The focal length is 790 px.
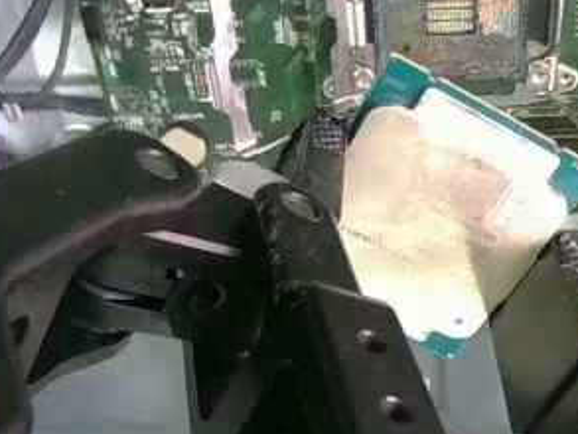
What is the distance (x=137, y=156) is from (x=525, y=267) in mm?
77

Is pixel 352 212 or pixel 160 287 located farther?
pixel 352 212

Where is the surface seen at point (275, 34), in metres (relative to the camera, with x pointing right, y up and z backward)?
(-0.005, 0.071, -0.313)

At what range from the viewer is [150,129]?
0.342 meters

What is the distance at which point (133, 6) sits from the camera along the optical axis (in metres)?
0.315

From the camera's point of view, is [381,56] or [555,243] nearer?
[555,243]

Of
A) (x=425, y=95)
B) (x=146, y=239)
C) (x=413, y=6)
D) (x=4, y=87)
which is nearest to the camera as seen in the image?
(x=146, y=239)

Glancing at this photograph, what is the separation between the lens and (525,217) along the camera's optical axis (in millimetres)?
141

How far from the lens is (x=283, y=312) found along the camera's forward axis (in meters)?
0.093

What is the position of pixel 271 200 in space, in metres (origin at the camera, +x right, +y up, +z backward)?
(-0.002, 0.002, -0.113)

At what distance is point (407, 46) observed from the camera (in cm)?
30.3

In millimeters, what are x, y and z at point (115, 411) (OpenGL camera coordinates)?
(-57, -64, -264)

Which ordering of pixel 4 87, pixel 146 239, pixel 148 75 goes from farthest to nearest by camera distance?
pixel 4 87 > pixel 148 75 > pixel 146 239

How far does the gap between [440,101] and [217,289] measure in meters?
0.052

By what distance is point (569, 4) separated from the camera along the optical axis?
11.45 inches

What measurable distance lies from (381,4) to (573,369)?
0.671 ft

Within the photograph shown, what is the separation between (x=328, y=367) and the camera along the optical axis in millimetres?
79

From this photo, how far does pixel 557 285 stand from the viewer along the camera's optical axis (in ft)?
0.444

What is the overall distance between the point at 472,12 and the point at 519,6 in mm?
18

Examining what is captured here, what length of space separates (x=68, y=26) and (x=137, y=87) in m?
0.037

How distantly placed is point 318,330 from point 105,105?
0.289 meters

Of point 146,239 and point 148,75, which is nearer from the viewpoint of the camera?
point 146,239

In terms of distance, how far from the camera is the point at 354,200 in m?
0.142
